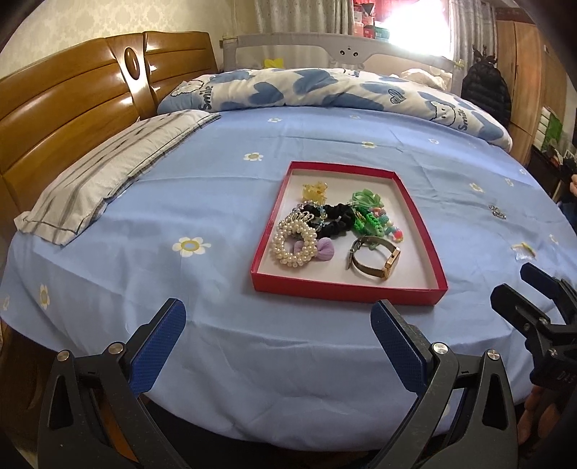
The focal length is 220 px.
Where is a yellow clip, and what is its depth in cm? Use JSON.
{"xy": [316, 191], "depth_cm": 33.4}
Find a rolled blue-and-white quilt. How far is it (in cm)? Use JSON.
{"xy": [325, 88], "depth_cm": 79.5}
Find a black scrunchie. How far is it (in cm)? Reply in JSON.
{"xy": [336, 217], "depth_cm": 30.5}
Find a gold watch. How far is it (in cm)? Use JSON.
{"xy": [381, 257], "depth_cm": 25.7}
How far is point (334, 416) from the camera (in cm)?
13.7
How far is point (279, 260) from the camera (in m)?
0.258
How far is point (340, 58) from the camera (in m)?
1.182
